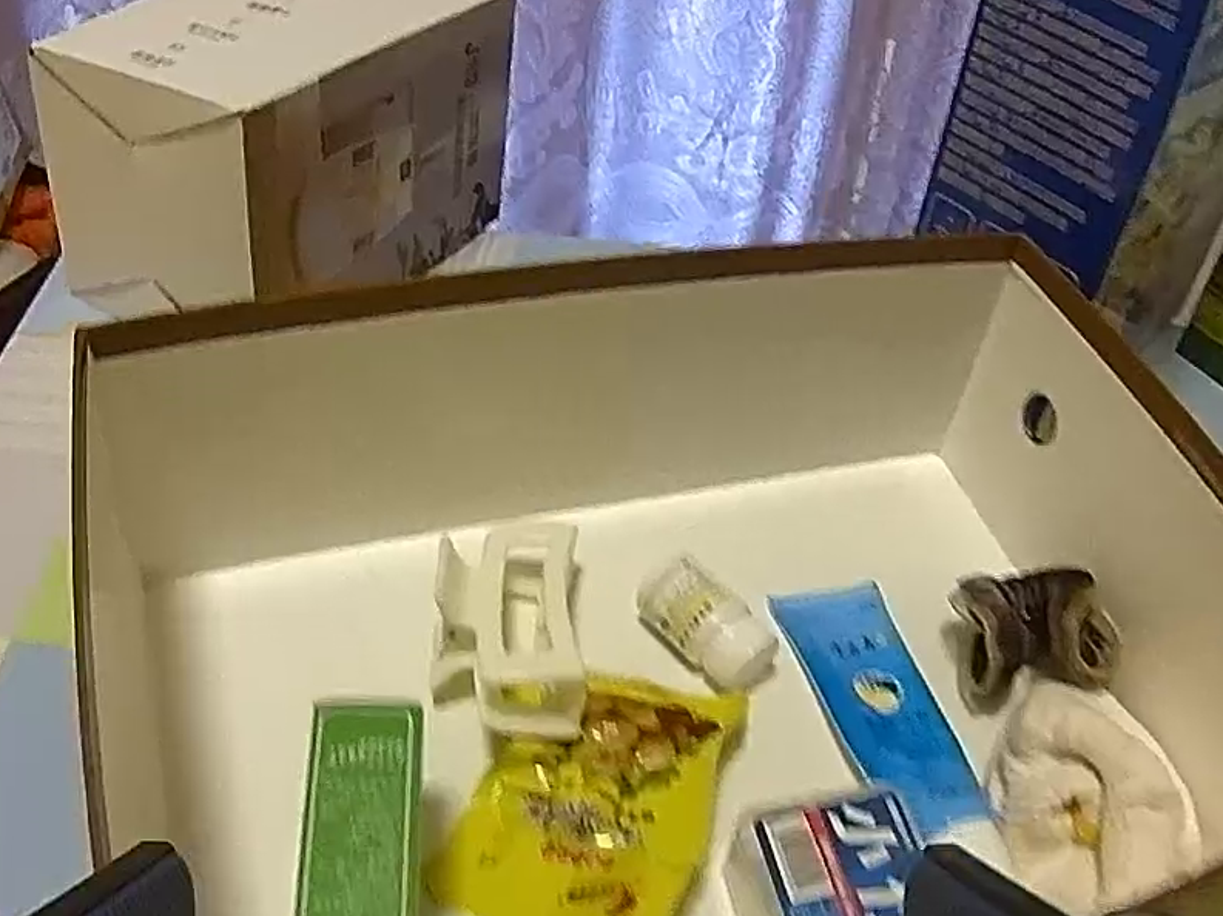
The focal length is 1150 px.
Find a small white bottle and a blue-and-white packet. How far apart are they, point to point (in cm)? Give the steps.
Small white bottle: pixel (707, 616), depth ≈ 38.5 cm
Blue-and-white packet: pixel (836, 904), depth ≈ 31.0 cm
Offset in the image plane ≈ 8.5 cm
Depth offset = 38.5 − 31.0 = 7.5 cm
Distance = √(offset in the image plane² + depth offset²) = √(8.5² + 7.5²) = 11.3 cm
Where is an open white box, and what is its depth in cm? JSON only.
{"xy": [582, 403], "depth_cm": 40.0}
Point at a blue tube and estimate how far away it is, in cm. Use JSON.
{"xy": [873, 699], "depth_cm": 38.9}
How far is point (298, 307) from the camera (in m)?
0.333
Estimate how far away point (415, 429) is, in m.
0.385
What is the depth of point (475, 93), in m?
0.499
